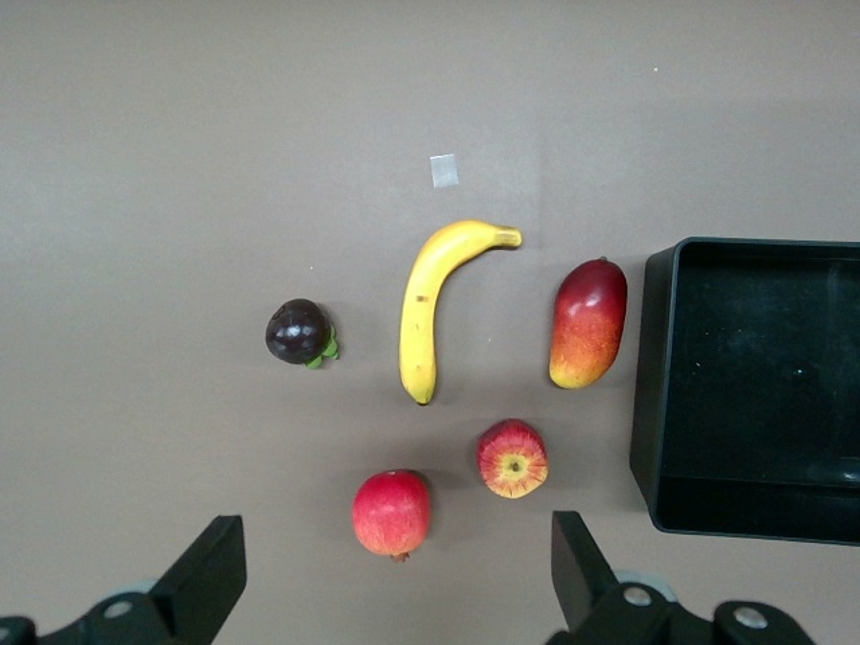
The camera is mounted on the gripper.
how far apart the round red fruit near column 393, row 512 and the red-yellow mango near column 587, row 323
24.5 centimeters.
Determine the distance from the yellow banana near column 430, row 311 to the dark purple fruit near column 297, row 331.
12.3 centimeters.
Determine whether the dark purple fruit near column 297, row 331 is narrower than 10 centimeters. Yes or no?
Yes.
